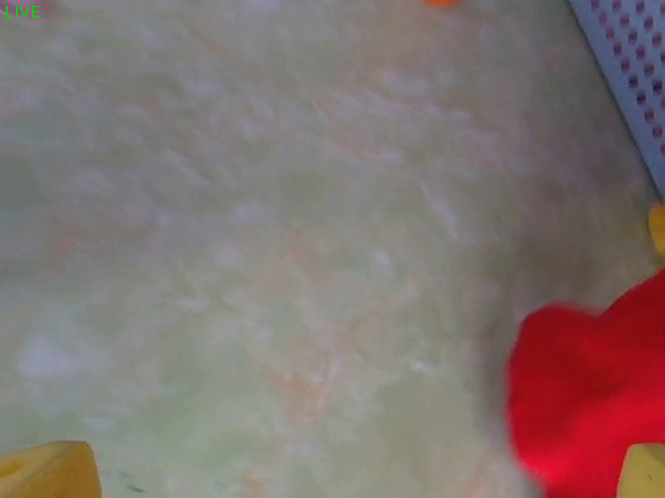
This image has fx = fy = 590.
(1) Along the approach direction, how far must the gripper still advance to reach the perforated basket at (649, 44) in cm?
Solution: 38.3 cm
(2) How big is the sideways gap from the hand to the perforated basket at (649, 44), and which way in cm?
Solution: right 21.0 cm
